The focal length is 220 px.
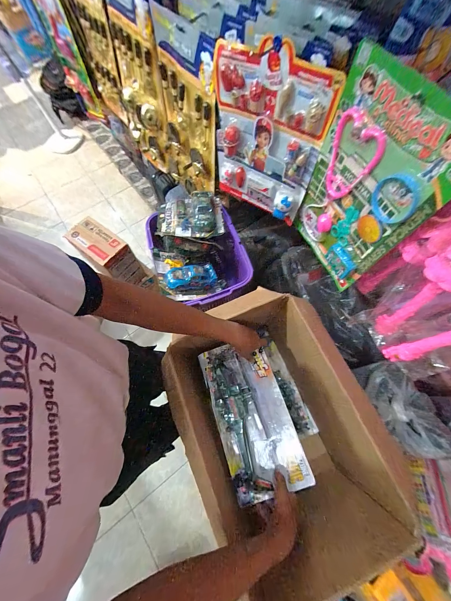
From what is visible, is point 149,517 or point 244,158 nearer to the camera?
point 244,158

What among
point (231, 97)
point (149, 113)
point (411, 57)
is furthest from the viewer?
point (149, 113)

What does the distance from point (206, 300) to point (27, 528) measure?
1.788ft

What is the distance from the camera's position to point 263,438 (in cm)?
51.4

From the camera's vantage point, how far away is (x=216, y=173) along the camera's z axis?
840mm

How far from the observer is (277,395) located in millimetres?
543

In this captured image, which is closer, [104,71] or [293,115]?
[293,115]

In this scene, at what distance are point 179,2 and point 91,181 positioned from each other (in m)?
2.005

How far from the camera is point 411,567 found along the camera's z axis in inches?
25.10

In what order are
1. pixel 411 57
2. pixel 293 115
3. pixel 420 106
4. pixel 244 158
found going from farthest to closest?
pixel 244 158 > pixel 293 115 > pixel 411 57 > pixel 420 106

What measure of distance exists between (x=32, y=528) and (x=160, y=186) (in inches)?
60.00

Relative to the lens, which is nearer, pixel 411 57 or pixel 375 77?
pixel 375 77

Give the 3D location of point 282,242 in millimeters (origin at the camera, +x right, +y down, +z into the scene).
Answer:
(286, -290, 1086)

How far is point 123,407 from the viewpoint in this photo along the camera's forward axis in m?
0.352

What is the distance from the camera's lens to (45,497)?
0.613ft

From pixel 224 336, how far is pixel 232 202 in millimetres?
760

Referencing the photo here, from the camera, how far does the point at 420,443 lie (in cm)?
59.8

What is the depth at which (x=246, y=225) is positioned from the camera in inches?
43.53

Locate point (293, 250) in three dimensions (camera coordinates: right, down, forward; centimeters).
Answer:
(32.0, -23.8, 103.4)

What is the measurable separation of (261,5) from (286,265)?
0.762 meters

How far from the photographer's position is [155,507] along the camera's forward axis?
1086mm

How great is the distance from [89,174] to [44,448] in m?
2.755

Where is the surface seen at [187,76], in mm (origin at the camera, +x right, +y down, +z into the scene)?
(-107, -624, 609)
